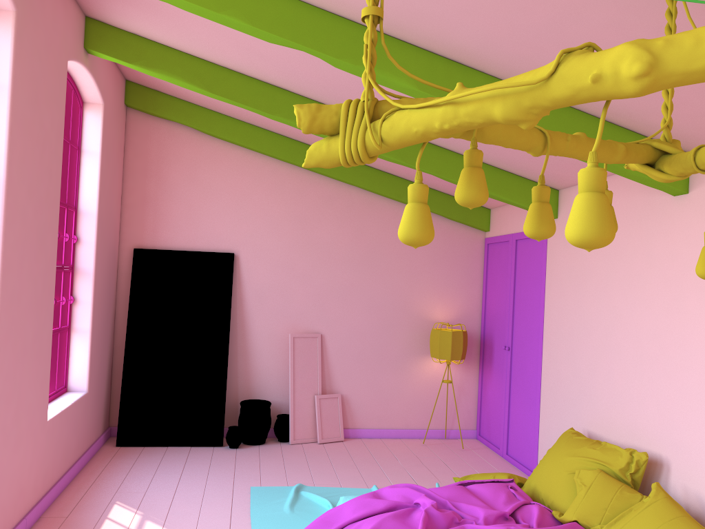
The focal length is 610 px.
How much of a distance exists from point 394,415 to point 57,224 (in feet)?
15.0

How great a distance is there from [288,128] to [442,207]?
7.05 ft

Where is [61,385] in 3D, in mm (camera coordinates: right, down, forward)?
(-2818, 1102, 5916)

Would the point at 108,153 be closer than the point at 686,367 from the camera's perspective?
No

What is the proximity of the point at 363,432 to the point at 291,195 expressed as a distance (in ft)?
9.99

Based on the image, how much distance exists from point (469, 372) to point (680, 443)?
3716 millimetres

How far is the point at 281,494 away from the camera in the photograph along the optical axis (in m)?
5.44

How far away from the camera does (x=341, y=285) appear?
7552 millimetres

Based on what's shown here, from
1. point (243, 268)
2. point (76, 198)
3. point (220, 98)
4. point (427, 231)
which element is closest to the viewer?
point (427, 231)

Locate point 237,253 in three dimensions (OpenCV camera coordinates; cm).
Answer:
(-139, -22, 735)

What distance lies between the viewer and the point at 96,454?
6.35 meters

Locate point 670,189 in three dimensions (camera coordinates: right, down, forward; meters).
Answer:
(2.22, -0.57, 4.26)

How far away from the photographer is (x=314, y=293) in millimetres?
7497

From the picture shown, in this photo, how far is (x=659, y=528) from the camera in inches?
145

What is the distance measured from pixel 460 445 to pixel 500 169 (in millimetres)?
3470

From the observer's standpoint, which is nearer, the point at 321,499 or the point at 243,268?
the point at 321,499

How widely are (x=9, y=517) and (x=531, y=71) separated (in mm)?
4435

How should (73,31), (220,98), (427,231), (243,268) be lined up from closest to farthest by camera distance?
1. (427,231)
2. (73,31)
3. (220,98)
4. (243,268)

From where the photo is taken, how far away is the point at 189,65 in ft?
17.9

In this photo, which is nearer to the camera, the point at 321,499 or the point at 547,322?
the point at 321,499

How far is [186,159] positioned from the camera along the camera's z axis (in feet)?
23.8

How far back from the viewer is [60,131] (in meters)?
4.81

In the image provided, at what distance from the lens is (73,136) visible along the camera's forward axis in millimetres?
5880
